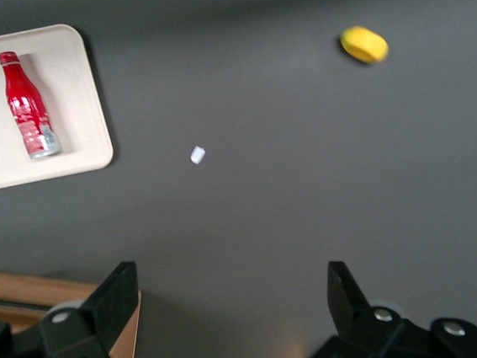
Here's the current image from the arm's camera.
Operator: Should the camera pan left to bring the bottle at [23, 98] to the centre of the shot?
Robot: Yes
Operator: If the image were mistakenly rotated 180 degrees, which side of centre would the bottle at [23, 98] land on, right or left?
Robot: Right
